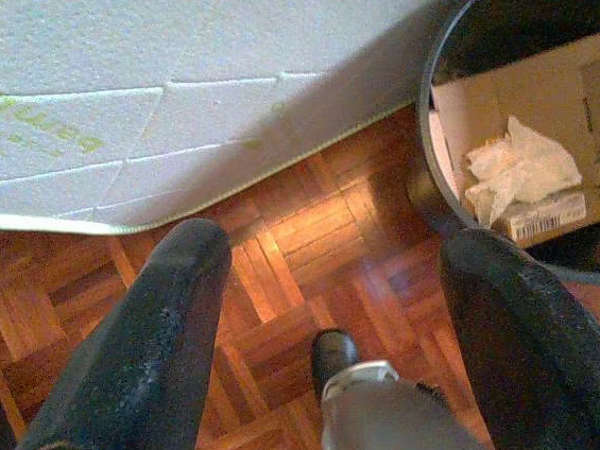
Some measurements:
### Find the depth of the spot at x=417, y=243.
About 63.0 cm

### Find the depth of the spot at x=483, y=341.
About 8.1 cm

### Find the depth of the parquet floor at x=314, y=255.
About 64.4 cm

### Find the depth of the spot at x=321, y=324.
About 63.6 cm

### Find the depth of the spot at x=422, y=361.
About 62.0 cm

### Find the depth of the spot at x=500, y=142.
About 47.8 cm

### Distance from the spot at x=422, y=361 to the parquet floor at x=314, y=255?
About 21.9 cm

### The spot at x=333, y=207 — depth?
About 64.4 cm

